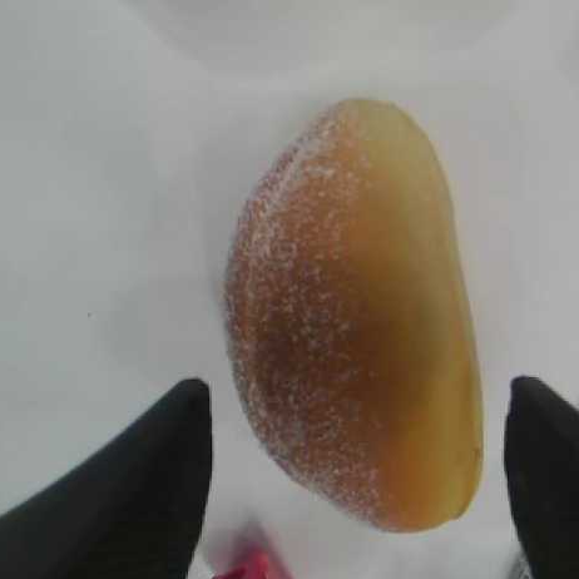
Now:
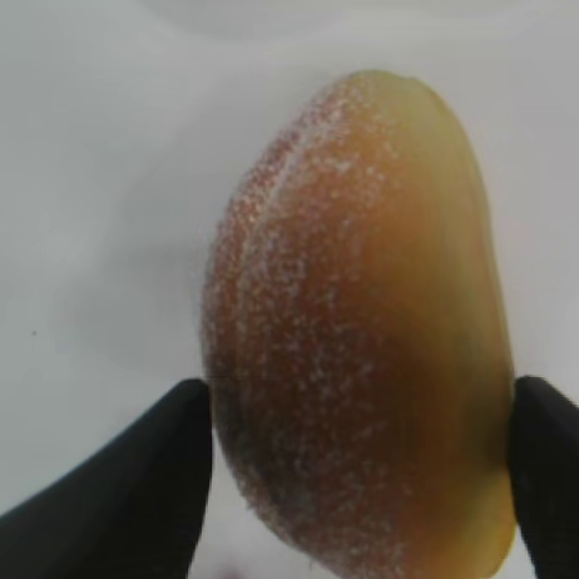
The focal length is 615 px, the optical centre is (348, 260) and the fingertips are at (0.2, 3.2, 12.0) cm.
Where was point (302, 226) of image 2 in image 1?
[296, 217]
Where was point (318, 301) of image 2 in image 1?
[307, 274]
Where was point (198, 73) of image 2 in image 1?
[215, 100]
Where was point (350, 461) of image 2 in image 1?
[332, 398]
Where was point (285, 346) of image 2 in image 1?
[282, 308]
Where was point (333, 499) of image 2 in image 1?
[319, 428]
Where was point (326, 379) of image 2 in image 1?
[313, 333]
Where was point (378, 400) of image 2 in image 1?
[353, 351]
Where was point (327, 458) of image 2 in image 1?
[314, 394]
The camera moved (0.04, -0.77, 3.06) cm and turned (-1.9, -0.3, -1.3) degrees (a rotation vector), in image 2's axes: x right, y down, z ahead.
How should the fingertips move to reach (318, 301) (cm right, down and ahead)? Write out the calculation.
Same point in image 1: (307, 274)
Lens distortion: small
Corrected for the turn = (307, 274) rotated by (1.9, 0.3, 1.3) degrees = (310, 253)
Parallax in y = 253 − 301 = -48 px
Pixels from centre = 253 − 260 = -7 px
Depth = (focal length × move down − pixels from centre × move ahead) / parallax = (615 × (-0.77) − (-7) × 3.06) / (-48) = (-473.55 − (-21.42)) / (-48) = -452.13 / (-48) = 9.4 cm
Right of the camera = (x − centre x) × depth / focal length = (318 − 348) × 9.4 / 615 = -0.5 cm
Down from the camera = (y − centre y) × depth / focal length = (301 − 260) × 9.4 / 615 = 0.6 cm
From the fingertips = (right, down, depth) − fingertips = (-0.5, 0.6, 9.4) − (0.2, 3.2, 12.0) = (-0.7, -2.6, -2.6) cm
Would the fingertips close on that exact spot? no
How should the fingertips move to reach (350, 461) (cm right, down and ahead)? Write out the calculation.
Same point in image 1: (332, 398)
Lens distortion: small
Corrected for the turn = (332, 398) rotated by (1.9, 0.3, 1.3) degrees = (332, 376)
Parallax in y = 376 − 461 = -85 px
Pixels from centre = 376 − 260 = 116 px
Depth = (focal length × move down − pixels from centre × move ahead) / parallax = (615 × (-0.77) − 116 × 3.06) / (-85) = (-473.55 − 354.96) / (-85) = -828.51 / (-85) = 9.7 cm
Right of the camera = (x − centre x) × depth / focal length = (350 − 348) × 9.7 / 615 = 0.0 cm
Down from the camera = (y − centre y) × depth / focal length = (461 − 260) × 9.7 / 615 = 3.2 cm
From the fingertips = (right, down, depth) − fingertips = (0.0, 3.2, 9.7) − (0.2, 3.2, 12.0) = (-0.2, 0.0, -2.3) cm
Would the fingertips close on that exact spot? yes
